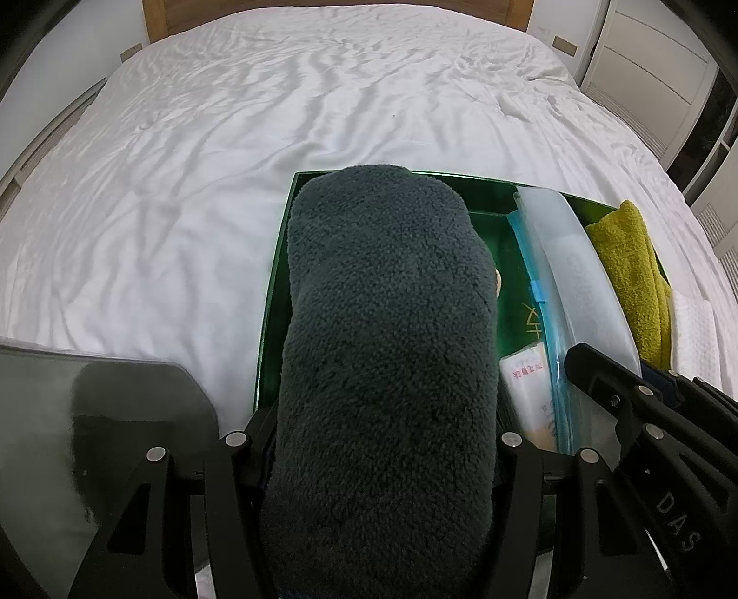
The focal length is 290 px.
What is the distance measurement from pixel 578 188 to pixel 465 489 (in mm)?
303

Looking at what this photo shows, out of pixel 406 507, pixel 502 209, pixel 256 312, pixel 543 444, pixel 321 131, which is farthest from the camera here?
pixel 321 131

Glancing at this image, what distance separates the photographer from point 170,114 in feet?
0.901

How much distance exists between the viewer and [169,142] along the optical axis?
21.7cm

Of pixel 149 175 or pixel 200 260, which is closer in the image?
pixel 200 260

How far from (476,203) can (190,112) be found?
363mm

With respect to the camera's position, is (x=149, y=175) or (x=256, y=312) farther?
(x=149, y=175)

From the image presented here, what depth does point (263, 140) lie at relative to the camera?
0.697ft

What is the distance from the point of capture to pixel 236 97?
28.0 cm

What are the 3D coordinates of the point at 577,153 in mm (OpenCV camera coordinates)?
(273, -196, 270)

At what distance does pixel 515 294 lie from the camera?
162mm

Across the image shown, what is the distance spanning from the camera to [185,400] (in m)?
0.116

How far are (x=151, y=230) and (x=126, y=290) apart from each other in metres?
0.048

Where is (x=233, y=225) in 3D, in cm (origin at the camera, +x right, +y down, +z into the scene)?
(-8.5, -4.7, 16.3)

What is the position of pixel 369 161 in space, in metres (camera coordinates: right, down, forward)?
(0.001, -0.105, 0.201)

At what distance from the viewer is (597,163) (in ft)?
0.882

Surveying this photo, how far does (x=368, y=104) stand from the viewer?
26.1 cm

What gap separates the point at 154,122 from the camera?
266 mm

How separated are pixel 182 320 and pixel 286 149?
0.152 metres

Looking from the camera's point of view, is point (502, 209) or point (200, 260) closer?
point (200, 260)

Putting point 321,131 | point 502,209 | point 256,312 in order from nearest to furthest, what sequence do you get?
point 256,312, point 502,209, point 321,131

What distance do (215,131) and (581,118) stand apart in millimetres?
623

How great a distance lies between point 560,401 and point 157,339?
0.708 feet
